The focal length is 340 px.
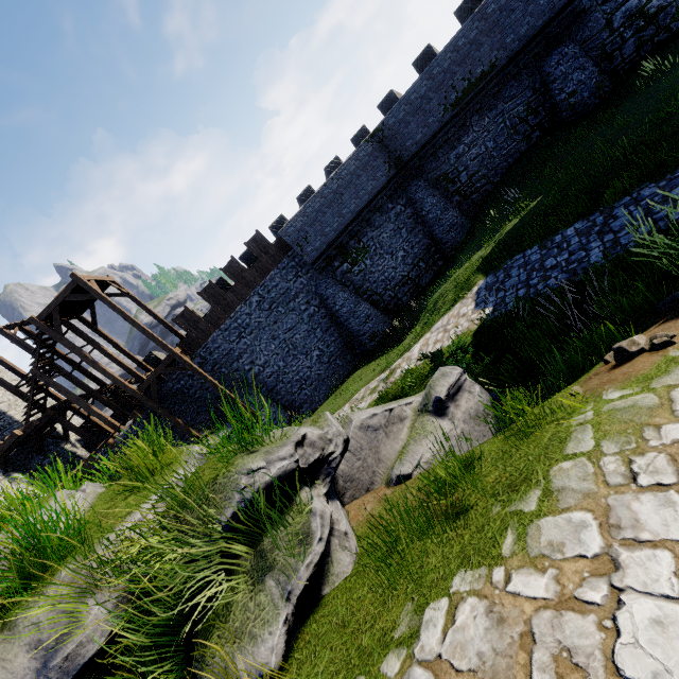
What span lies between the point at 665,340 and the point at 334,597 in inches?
148

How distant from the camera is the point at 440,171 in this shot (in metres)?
20.4

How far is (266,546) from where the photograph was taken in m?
2.94

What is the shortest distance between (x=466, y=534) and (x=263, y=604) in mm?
1630

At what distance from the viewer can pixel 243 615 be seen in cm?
259

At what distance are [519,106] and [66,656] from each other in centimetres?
2368

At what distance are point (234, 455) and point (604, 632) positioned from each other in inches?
127

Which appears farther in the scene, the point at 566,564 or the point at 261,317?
the point at 261,317

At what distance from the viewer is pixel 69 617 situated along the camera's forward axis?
2.99 meters

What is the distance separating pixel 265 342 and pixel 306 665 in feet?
62.5

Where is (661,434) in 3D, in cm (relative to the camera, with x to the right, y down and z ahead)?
(210, 62, 222)

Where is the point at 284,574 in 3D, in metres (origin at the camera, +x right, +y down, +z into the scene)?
(-0.43, 1.84, 2.66)

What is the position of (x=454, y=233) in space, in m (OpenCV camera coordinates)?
(7.00, -6.42, 20.66)

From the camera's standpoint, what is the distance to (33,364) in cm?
1764

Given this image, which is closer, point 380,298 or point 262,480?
point 262,480

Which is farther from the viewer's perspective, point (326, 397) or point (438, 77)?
point (326, 397)

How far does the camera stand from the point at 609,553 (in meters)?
1.73

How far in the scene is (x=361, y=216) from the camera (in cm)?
2053

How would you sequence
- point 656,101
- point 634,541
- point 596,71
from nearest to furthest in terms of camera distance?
point 634,541, point 656,101, point 596,71

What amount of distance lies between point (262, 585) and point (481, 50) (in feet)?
72.2

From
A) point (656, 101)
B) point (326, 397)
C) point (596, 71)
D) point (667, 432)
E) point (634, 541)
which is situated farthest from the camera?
point (326, 397)

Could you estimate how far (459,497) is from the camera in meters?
2.96

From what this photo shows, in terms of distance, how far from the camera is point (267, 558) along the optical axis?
2.86 m
